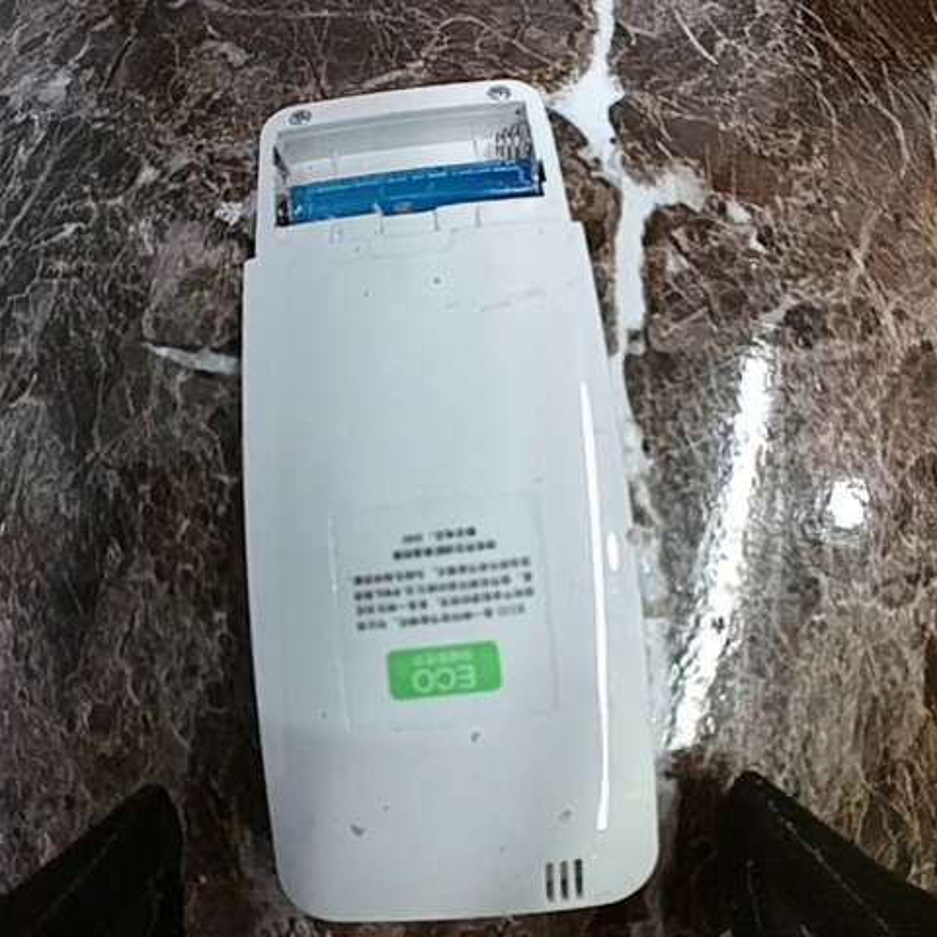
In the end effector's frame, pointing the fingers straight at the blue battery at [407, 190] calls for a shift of 8 millimetres to the left and 87 millimetres up.
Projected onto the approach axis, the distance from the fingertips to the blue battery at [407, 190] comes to 51 millimetres.
